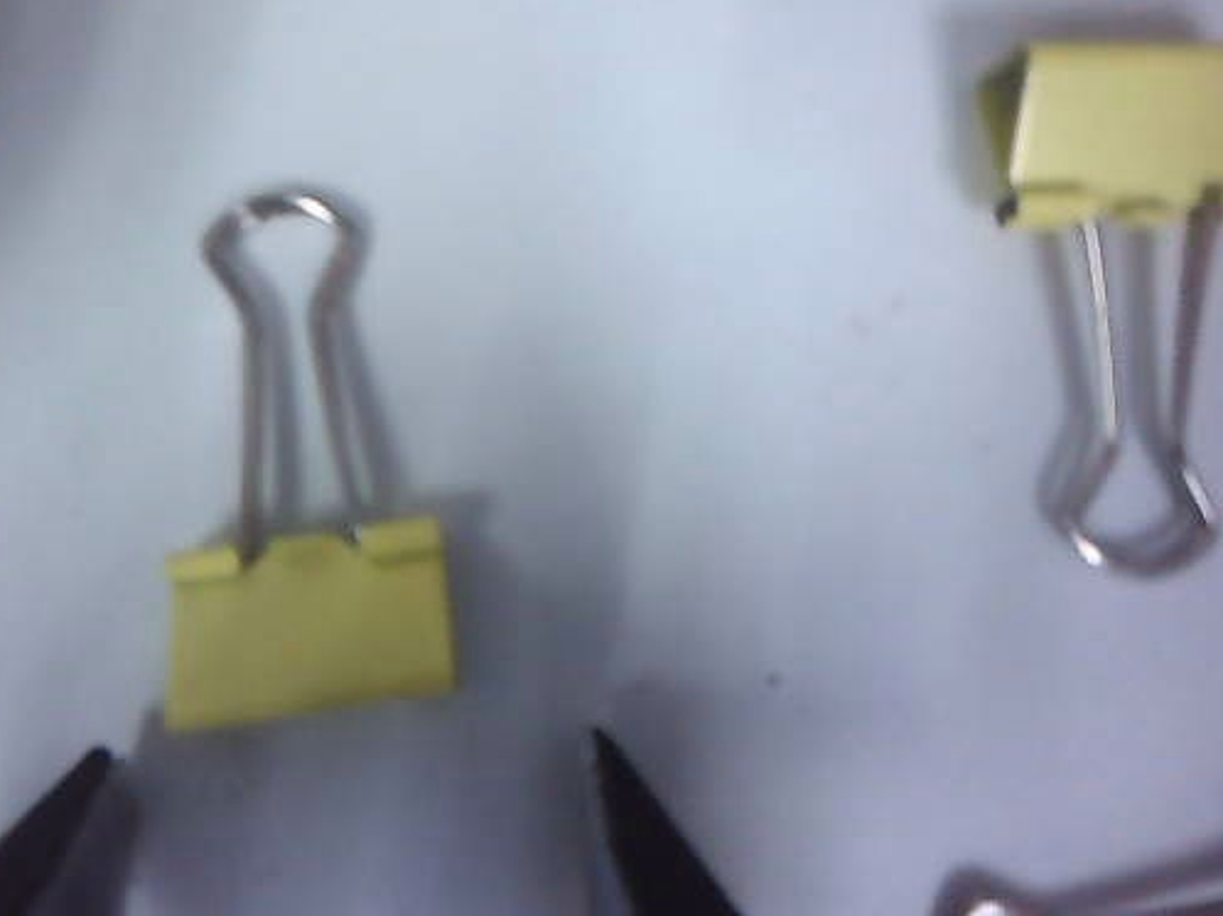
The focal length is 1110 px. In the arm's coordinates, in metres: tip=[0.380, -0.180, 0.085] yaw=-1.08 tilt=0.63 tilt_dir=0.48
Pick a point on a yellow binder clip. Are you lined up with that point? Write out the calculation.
Yellow binder clip: pixel (295, 622)
Going straight down, the gripper lands at: (355, 762)
Error right in the picture ≈ -0.005 m
Error up in the picture ≈ 0.013 m
Picture right, in the arm's axes = (cos(yaw), sin(yaw)) = (cos(-1.08), sin(-1.08)) = (0.471, -0.882)
Picture up, in the arm's axes = (-sin(yaw), cos(yaw)) = (0.882, 0.471)
Move = error right × picture right + error up × picture up = -0.005 × (0.471, -0.882) + 0.013 × (0.882, 0.471) = (0.009, 0.011) m
New position = tip + move = (0.380, -0.180) + (0.009, 0.011) = (0.389, -0.169) m
Length of the move = √(0.009² + 0.011²) = 0.014 m
Lined up (within 0.02 m)? 0.014 < 0.02, so yes
